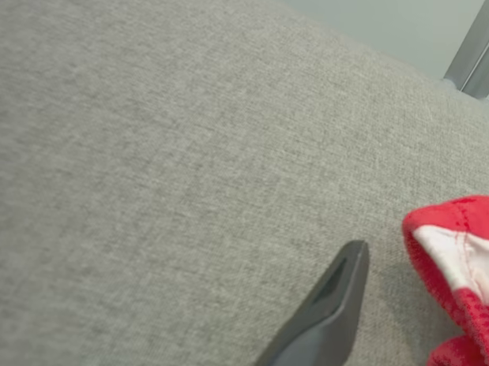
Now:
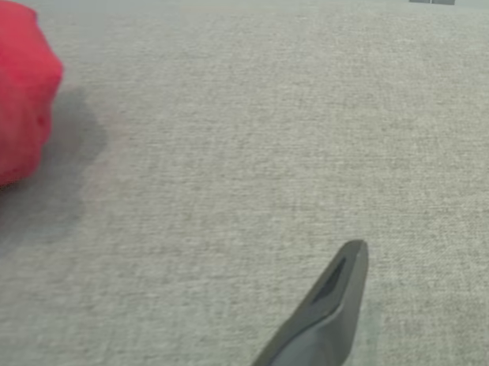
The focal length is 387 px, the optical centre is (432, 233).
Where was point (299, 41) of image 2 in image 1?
[325, 141]
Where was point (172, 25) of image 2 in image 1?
[143, 31]
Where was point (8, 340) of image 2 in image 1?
out of view
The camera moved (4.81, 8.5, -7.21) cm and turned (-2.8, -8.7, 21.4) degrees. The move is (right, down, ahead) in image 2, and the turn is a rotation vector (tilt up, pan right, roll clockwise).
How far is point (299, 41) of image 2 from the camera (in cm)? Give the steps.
Match in image 1: (325, 141)
Lens distortion: small
Without the rotation = (325, 141) rotated by (2.8, 8.7, -21.4) degrees = (355, 159)
Shift in y = 159 - 41 = 118 px
Pixels from centre = 159 - 233 = -74 px
Depth = (focal length * move down - pixels from centre * move ahead) / shift = (387 * 8.5 - (-74) * (-7.21)) / 118 = (3289.5 - 533.54) / 118 = 2755.96 / 118 = 23.4 cm
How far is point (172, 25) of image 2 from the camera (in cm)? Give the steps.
Match in image 1: (143, 31)
Lens distortion: too large to triangulate
Estimated depth: about 23.2 cm
